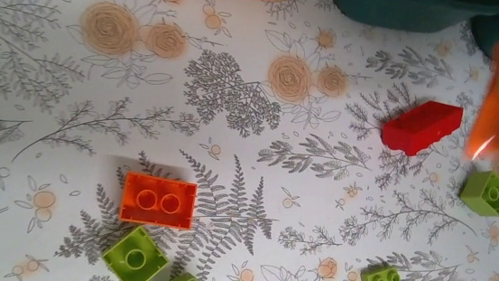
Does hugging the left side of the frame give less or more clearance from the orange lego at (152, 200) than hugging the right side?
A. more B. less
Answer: B.
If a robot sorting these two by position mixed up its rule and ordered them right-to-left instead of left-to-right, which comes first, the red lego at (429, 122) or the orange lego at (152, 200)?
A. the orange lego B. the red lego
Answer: B.
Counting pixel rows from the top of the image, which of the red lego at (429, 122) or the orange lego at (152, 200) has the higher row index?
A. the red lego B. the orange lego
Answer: B.
